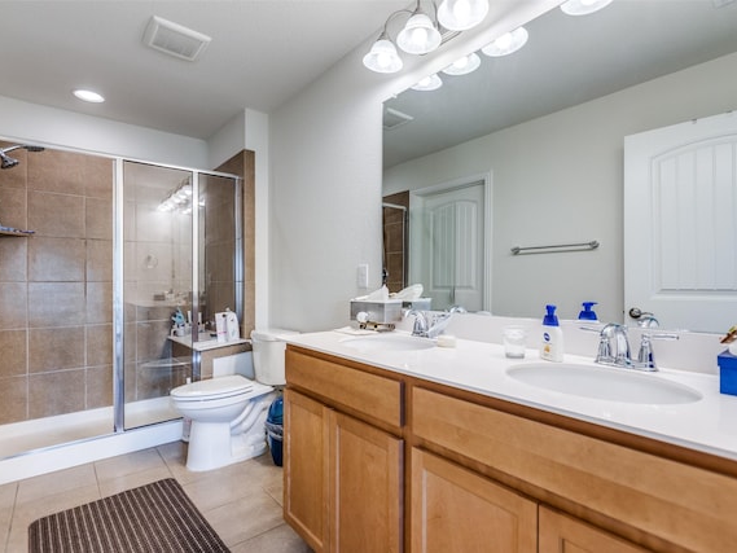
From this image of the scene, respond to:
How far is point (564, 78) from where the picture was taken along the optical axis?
1.31m

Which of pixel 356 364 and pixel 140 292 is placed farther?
pixel 140 292

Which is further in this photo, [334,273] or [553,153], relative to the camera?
[334,273]

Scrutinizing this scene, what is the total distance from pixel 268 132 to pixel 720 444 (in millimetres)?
3115

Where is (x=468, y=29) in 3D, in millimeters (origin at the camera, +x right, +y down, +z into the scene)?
(402, -992, 1513)

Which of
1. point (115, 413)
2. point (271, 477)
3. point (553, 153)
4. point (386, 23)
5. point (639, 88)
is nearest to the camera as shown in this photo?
point (639, 88)

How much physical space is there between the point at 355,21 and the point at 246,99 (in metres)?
1.19

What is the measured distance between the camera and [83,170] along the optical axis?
298 centimetres

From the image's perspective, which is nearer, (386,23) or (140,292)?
(386,23)

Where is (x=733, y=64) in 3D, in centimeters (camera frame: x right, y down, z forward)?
(95, -55, 94)

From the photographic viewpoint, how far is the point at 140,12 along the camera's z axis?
190cm

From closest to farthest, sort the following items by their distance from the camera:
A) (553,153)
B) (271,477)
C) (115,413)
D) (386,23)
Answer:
(553,153) → (386,23) → (271,477) → (115,413)

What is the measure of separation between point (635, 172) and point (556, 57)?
53cm

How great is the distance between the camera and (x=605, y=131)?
1.19 metres

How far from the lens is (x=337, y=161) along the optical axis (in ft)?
7.45

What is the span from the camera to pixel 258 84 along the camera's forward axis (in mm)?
2577

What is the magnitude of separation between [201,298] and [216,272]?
0.22 meters

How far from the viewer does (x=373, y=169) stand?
2.06 metres

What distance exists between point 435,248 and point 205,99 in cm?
212

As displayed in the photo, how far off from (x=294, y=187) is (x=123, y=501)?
201 cm

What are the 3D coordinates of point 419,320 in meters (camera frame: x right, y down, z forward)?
(0.22, 0.19, 1.65)

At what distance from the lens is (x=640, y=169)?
1111 millimetres

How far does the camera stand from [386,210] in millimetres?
2027
